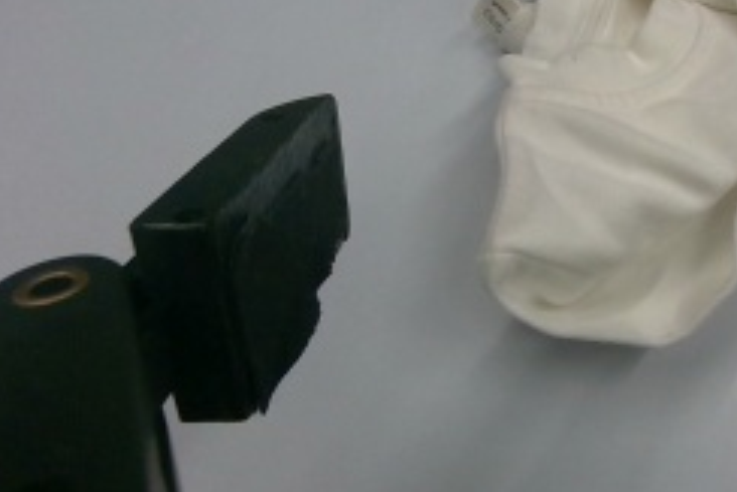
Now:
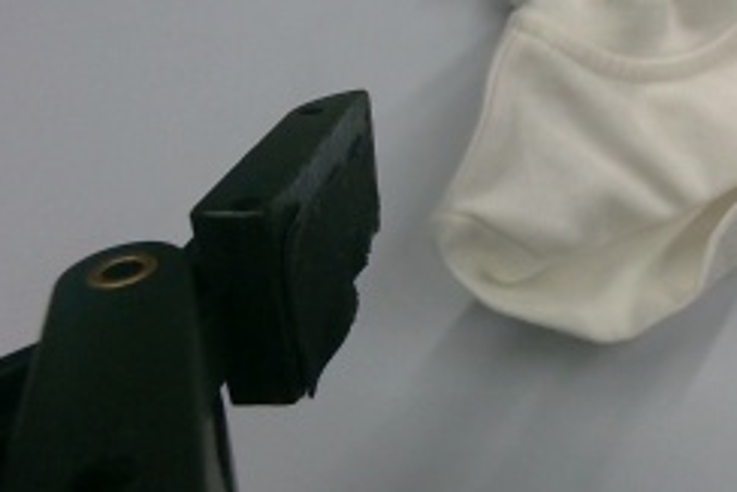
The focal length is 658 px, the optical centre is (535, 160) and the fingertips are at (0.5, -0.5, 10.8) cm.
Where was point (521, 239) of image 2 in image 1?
[564, 263]
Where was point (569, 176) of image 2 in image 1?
[593, 195]
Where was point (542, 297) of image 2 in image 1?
[594, 311]
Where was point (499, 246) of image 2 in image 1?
[546, 272]
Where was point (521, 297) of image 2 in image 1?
[574, 316]
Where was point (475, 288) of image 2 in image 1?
[528, 315]
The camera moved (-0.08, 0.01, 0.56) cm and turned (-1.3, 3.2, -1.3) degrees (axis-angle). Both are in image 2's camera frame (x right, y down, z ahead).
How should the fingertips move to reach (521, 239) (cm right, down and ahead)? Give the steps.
In image 1: (564, 263)
Lens distortion: small
Corrected for the turn = (564, 263) rotated by (1.3, -3.2, 1.3) degrees = (525, 248)
Parallax in y = 248 - 239 = 9 px, too small to triangulate
Estimated depth ≈ 16.0 cm
Right of the camera = (x - centre x) × depth / focal length = (521 - 535) × 16.0 / 658 = -0.3 cm
Down from the camera = (y - centre y) × depth / focal length = (239 - 160) × 16.0 / 658 = 1.9 cm
Offset = (right, down, depth) - fingertips = (-0.3, 1.9, 16.0) - (0.5, -0.5, 10.8) = (-0.8, 2.4, 5.2) cm
Between the fingers? no
